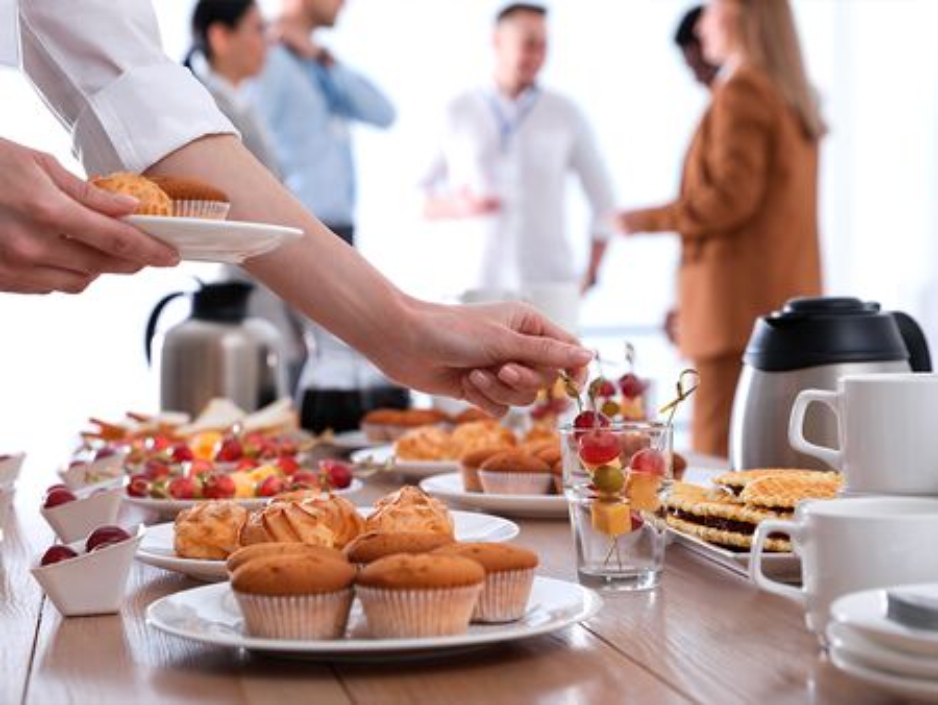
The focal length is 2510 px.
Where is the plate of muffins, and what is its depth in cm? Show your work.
Pixel: (376, 601)
Endpoints: (146, 614), (597, 597)
Span in the image = √((597 − 146)² + (614 − 597)²) = 451 px
Actual span ≈ 23.8 cm
Depth = focal length × actual span ÷ span in the image = 2510 × 23.8 ÷ 451 = 132.5 cm
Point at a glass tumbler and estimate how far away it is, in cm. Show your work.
Pixel: (618, 501)
Endpoints: (615, 424), (620, 589)
Span in the image = √((620 − 615)² + (589 − 424)²) = 165 px
Actual span ≈ 10.0 cm
Depth = focal length × actual span ÷ span in the image = 2510 × 10.0 ÷ 165 = 152.1 cm
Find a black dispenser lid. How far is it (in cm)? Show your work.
Pixel: (824, 334)
Endpoints: (749, 341), (897, 330)
Span in the image = √((897 − 749)² + (341 − 330)²) = 148 px
Actual span ≈ 11.2 cm
Depth = focal length × actual span ÷ span in the image = 2510 × 11.2 ÷ 148 = 189.9 cm
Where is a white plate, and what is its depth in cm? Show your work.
Pixel: (226, 624)
Endpoints: (151, 624), (601, 603)
Span in the image = √((601 − 151)² + (624 − 603)²) = 450 px
Actual span ≈ 24.9 cm
Depth = focal length × actual span ÷ span in the image = 2510 × 24.9 ÷ 450 = 138.9 cm
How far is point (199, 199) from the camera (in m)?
1.67
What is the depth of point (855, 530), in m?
1.29
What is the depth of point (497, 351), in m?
1.77
